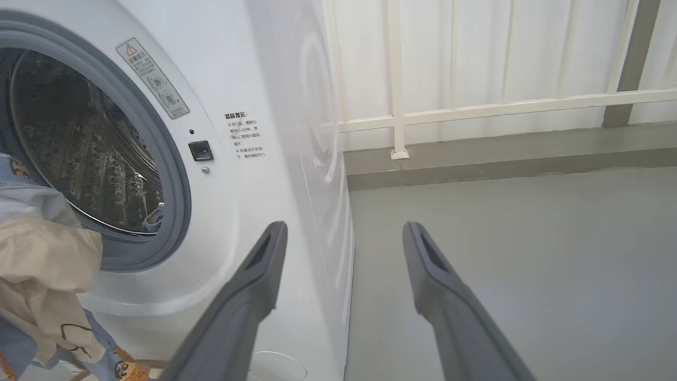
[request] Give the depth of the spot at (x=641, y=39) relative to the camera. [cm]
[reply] 89.6 cm
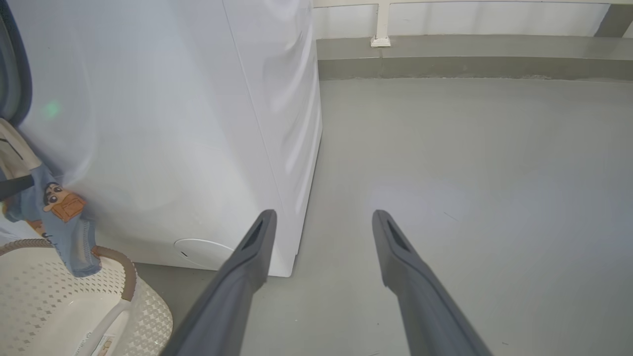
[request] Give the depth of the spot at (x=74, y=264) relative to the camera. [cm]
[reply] 27.1 cm
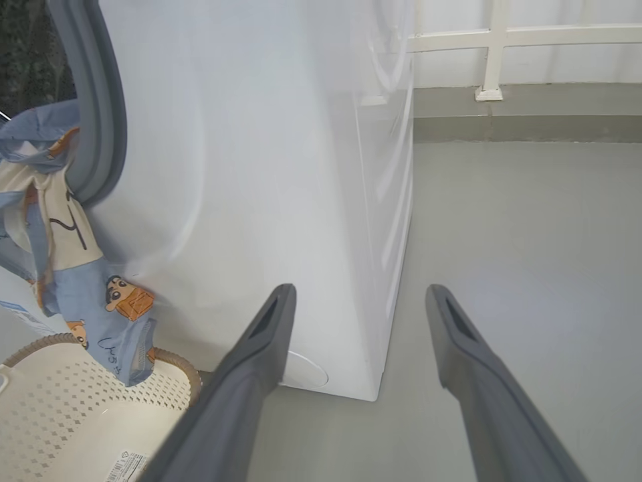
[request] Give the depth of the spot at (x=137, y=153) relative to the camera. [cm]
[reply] 24.2 cm
